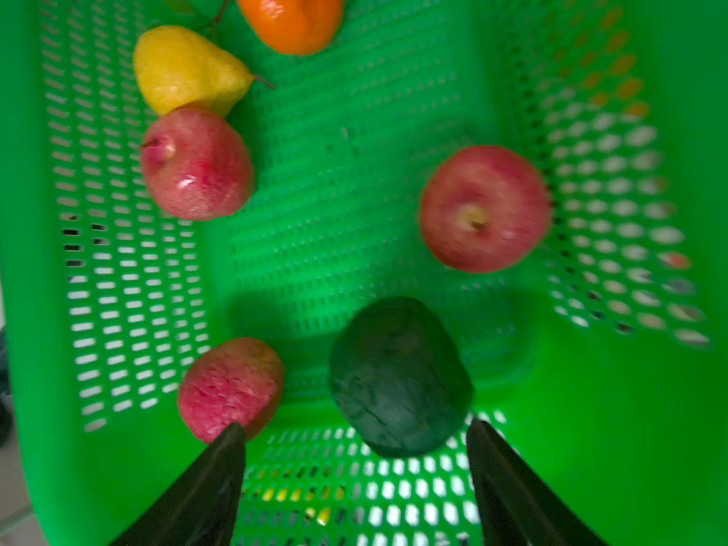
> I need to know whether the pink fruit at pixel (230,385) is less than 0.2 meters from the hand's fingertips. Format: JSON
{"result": true}
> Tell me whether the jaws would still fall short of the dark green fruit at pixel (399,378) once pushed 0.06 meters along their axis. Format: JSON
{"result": false}
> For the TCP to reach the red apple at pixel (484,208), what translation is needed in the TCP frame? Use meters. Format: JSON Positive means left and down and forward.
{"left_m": -0.055, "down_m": -0.050, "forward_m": 0.062}
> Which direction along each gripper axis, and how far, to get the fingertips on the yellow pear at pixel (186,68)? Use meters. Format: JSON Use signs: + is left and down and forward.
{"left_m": 0.096, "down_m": -0.103, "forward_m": 0.143}
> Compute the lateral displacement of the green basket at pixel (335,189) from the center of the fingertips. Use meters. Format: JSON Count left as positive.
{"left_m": 0.012}
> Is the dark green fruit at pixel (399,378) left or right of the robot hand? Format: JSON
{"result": "right"}
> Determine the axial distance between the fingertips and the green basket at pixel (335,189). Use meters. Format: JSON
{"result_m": 0.135}
